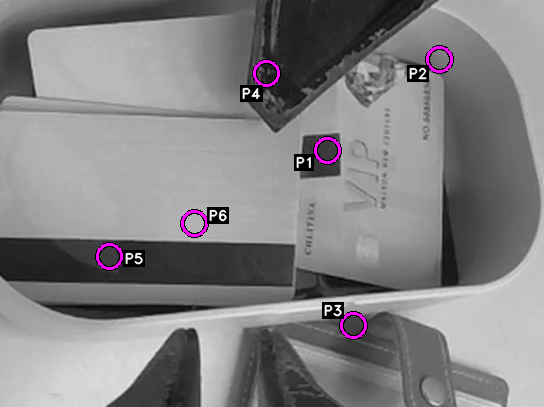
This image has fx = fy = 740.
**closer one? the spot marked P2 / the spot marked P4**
Going with the spot marked P4.

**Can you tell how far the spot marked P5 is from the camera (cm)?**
The camera is 20.8 cm from the spot marked P5.

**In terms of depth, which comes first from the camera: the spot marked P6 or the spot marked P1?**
The spot marked P6 sits closer.

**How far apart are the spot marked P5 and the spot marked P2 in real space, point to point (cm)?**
Around 14.3 cm, point to point.

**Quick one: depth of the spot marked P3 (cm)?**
The camera is 25.5 cm from the spot marked P3.

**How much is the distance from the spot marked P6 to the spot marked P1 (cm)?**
About 6.0 cm, straight-line.

